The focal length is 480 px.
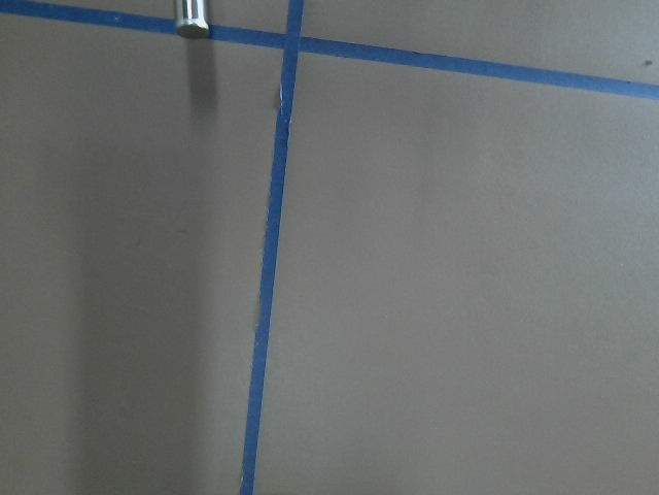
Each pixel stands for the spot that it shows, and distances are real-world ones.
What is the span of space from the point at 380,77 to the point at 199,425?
28.3 cm

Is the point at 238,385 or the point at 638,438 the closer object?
the point at 238,385

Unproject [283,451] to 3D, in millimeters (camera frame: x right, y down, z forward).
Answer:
(-35, 154, 357)

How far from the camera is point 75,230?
0.330 metres

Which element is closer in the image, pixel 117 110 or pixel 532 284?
pixel 117 110

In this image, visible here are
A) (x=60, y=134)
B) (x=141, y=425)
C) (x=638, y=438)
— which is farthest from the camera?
(x=638, y=438)

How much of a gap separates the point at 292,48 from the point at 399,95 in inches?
3.16

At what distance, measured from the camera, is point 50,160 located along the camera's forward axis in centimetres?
32.4

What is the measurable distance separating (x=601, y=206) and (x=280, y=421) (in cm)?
28.9

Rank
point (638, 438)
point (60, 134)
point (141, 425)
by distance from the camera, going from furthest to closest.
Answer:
point (638, 438) → point (141, 425) → point (60, 134)

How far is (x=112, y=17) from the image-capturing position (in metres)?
0.318

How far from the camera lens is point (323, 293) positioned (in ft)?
1.139

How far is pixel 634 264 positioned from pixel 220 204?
314 millimetres

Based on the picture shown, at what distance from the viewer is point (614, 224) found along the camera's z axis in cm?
35.8

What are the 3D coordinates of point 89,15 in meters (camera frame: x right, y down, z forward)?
(-0.161, -0.153, 0.316)

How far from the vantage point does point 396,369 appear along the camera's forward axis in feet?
1.173

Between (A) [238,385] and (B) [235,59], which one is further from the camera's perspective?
(A) [238,385]

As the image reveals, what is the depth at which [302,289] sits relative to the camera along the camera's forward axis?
34.6cm

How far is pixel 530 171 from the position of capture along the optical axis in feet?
1.146

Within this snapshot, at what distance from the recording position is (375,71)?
33.3cm

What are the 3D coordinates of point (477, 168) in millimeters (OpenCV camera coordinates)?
(106, -56, 346)

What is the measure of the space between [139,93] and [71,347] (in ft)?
0.604

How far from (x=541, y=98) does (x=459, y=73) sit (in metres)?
0.063
